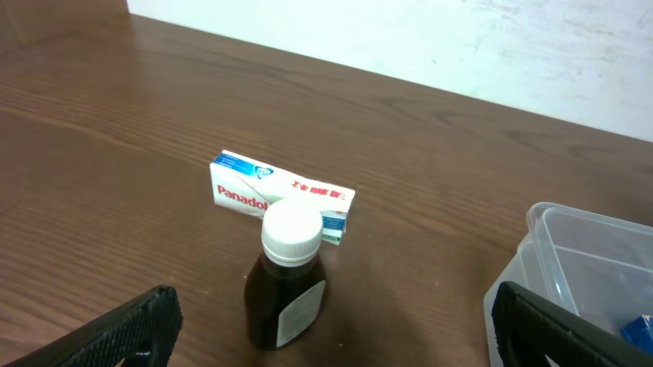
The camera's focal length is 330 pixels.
(1) Tell me the distance from the viewpoint to the bottle near x=287, y=279.
Solution: 17.1 centimetres
(2) Tell me the sideways offset of the bottle near x=287, y=279 relative to the end effector.
Solution: 2.1 centimetres left
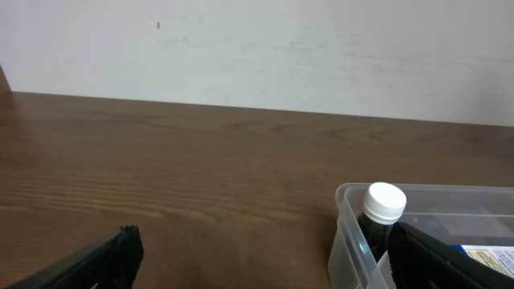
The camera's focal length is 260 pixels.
(3) Tell me the distance from the viewpoint to the container near x=463, y=215.
Solution: 26.9 centimetres
(4) Tell me the sideways offset of the container near x=463, y=215 relative to the end effector.
Solution: 21.3 centimetres right
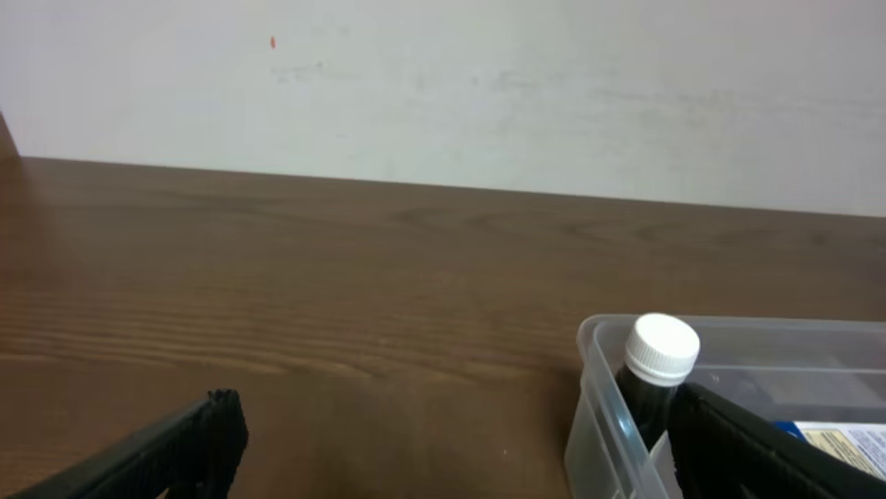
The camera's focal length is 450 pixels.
(5) Tell me the distance from the viewpoint to the container near x=798, y=369.
Solution: 26.9 centimetres
(6) Tell me the sideways offset of the container near x=798, y=369 relative to the end effector.
Solution: 21.3 centimetres right
